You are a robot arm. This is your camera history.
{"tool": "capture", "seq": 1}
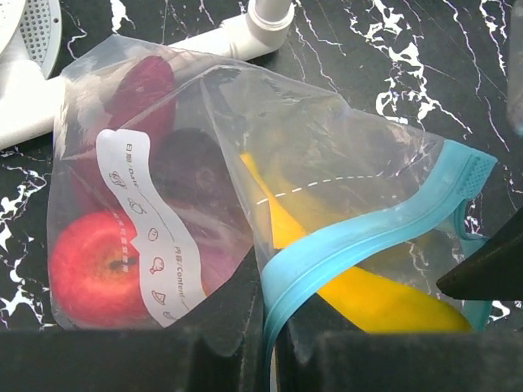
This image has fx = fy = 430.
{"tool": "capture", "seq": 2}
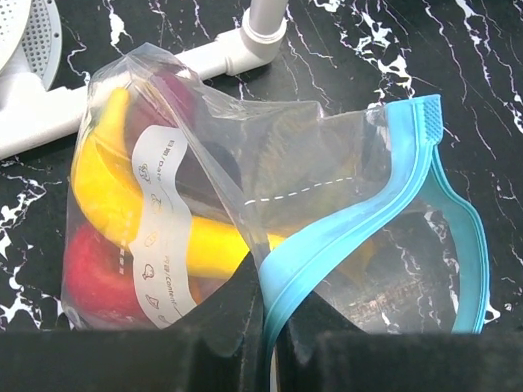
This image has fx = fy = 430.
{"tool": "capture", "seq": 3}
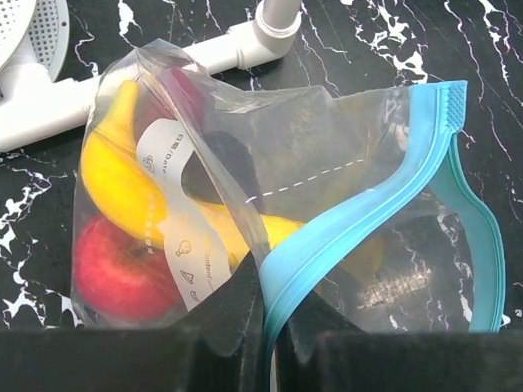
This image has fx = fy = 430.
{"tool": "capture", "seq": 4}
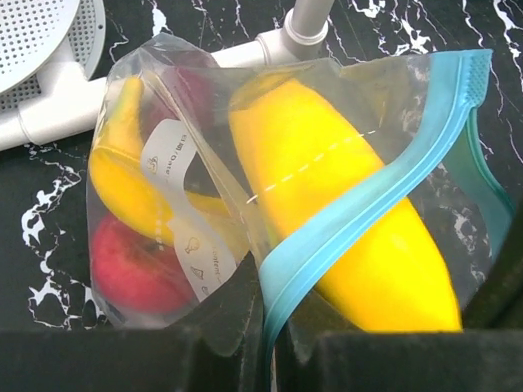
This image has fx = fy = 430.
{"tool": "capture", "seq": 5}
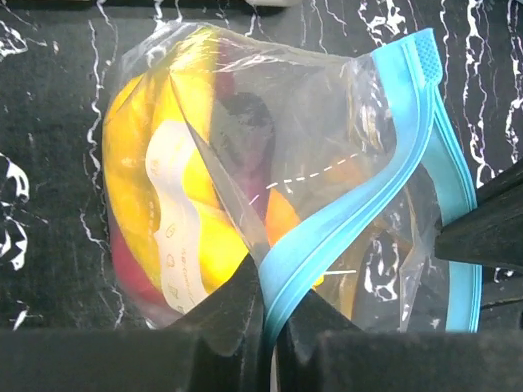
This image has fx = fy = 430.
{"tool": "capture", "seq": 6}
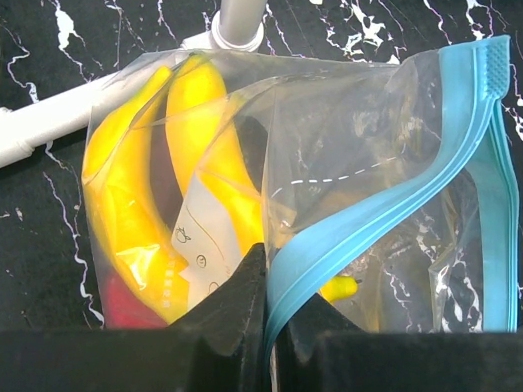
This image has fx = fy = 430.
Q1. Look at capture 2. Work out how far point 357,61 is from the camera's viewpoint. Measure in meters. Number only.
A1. 0.389

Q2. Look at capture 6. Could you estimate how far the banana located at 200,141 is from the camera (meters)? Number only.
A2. 0.214

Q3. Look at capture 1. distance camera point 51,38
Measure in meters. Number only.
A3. 0.338

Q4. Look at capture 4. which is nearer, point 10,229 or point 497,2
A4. point 10,229

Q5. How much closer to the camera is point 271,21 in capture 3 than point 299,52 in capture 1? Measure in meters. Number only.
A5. 0.061

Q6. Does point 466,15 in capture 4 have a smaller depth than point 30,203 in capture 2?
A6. No.

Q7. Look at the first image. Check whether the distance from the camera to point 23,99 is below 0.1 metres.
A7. No.

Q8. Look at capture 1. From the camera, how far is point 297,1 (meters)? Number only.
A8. 0.372

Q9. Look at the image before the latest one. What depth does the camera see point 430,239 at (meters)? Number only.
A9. 0.171

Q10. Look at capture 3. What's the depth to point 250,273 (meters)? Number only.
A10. 0.114

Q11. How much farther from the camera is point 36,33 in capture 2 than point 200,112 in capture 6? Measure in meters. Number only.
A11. 0.130

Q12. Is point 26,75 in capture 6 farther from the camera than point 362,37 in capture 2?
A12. No.

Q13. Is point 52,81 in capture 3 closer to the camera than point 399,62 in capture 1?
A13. Yes.

